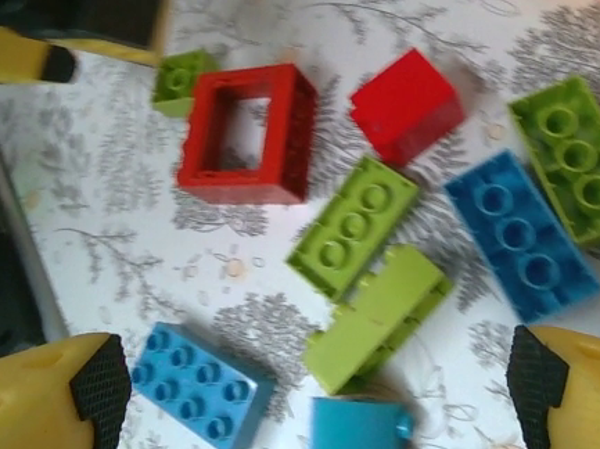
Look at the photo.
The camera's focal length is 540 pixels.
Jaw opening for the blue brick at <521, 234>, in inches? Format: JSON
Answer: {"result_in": 1.2}
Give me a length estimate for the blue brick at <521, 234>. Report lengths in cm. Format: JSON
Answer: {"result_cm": 6.2}
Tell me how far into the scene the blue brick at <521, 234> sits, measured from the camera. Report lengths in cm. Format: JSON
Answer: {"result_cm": 20.9}
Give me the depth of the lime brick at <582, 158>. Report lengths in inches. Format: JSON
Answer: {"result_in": 8.4}
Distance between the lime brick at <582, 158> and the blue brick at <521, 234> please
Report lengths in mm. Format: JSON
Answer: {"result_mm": 39}
